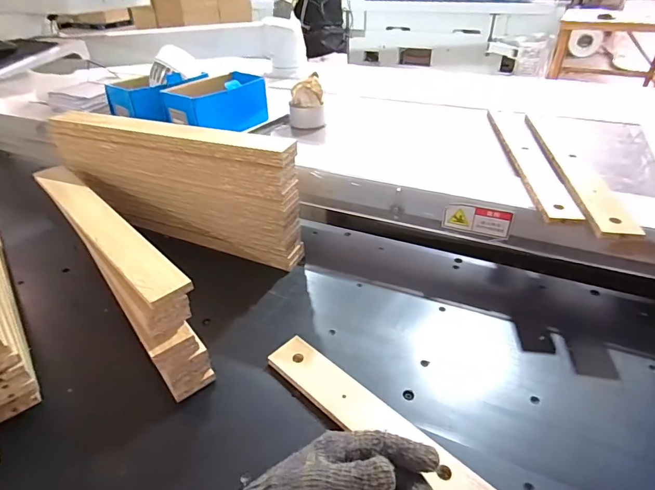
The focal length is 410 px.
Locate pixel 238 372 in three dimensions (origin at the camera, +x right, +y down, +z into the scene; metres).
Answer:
(-0.112, 0.161, 0.512)

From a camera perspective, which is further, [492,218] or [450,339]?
[492,218]

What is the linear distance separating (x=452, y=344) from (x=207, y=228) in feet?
1.478

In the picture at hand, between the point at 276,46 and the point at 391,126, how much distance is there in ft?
1.777

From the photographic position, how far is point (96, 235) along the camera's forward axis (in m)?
0.571

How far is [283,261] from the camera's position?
2.211 ft

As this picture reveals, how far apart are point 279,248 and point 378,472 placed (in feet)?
1.346

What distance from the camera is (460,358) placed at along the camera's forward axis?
53.3 centimetres

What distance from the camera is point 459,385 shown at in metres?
0.501

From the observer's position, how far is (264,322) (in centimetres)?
56.4

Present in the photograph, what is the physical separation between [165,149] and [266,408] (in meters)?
0.444

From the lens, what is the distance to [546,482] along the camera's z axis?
40.5cm

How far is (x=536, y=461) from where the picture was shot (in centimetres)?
42.3

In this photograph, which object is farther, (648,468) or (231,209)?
(231,209)

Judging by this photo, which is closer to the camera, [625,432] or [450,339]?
[625,432]

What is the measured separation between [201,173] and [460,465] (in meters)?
0.544

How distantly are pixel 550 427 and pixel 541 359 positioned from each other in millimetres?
95

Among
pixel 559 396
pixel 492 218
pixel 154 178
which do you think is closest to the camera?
pixel 559 396

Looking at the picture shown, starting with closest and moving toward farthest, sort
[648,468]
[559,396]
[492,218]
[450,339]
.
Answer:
[648,468] < [559,396] < [450,339] < [492,218]

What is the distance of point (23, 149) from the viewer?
128.0cm

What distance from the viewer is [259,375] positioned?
0.510 meters

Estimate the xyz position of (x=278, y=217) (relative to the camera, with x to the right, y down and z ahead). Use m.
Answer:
(-0.075, -0.043, 0.625)

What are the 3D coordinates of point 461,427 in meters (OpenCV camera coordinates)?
(0.152, 0.206, 0.459)
